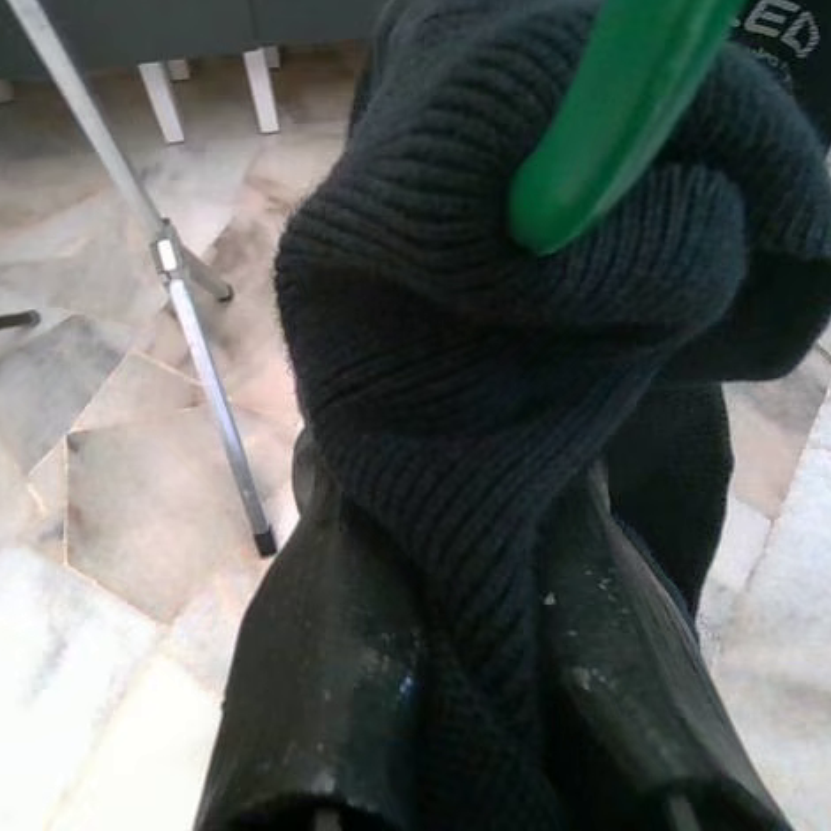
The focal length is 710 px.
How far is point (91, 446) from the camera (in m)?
0.988
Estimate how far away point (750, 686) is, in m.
0.766
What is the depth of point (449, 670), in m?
0.057
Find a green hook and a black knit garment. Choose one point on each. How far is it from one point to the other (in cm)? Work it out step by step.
Green hook: at (658, 34), depth ≈ 6.4 cm
Black knit garment: at (471, 366), depth ≈ 6.0 cm
Gap in the image plane ≈ 3.6 cm
Depth gap = 6.4 - 6.0 = 0.4 cm
Distance = √(gap in the image plane² + depth gap²) = √(3.6² + 0.4²) = 3.6 cm
